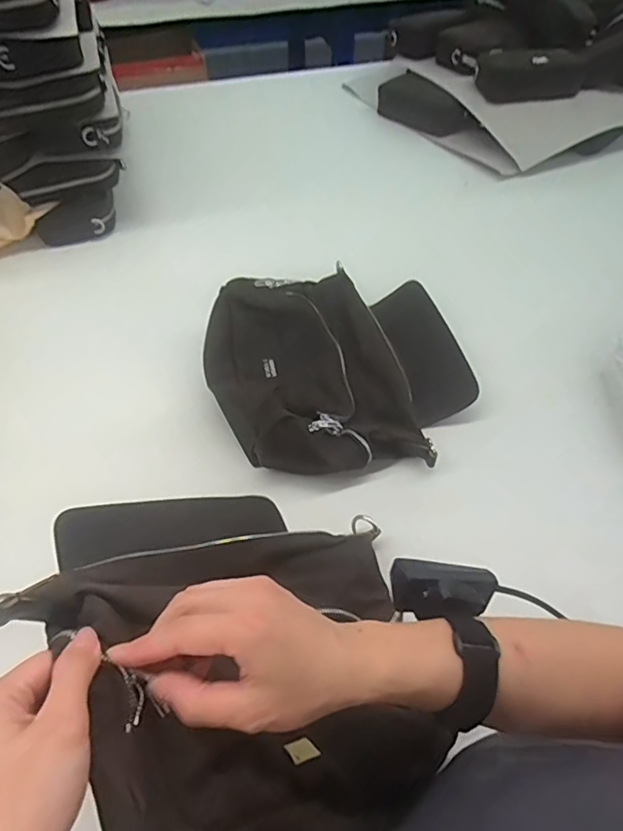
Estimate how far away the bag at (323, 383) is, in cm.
65.7
